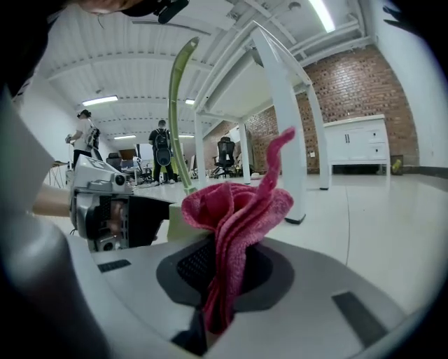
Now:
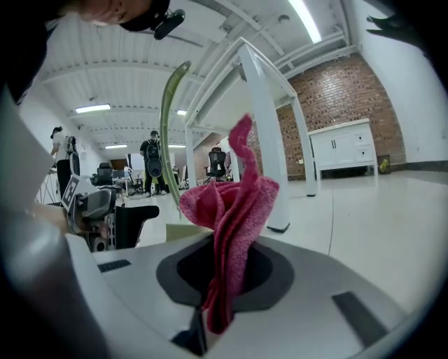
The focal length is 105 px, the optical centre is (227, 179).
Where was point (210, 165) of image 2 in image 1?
[218, 155]
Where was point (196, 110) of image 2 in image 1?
[206, 96]
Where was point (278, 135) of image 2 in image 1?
[297, 121]
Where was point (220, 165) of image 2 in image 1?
[228, 155]
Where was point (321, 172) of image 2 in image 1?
[333, 166]
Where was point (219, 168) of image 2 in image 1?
[228, 158]
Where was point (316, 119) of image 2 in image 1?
[329, 111]
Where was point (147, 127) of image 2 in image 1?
[155, 117]
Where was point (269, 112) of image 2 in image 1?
[287, 96]
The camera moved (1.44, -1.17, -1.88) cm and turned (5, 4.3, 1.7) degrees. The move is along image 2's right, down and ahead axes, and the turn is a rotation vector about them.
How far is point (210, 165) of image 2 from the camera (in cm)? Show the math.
Same point in image 1: (218, 155)
Lens distortion: small
Corrected for the turn = (218, 155) rotated by (-5, -4.3, -1.7) degrees = (210, 165)
Disparity in x = 210 - 210 = 0 px, too small to triangulate
Estimated depth ≈ 289.2 cm
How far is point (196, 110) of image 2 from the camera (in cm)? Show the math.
Same point in image 1: (206, 96)
Lens distortion: too large to triangulate
Estimated depth ≈ 66.3 cm
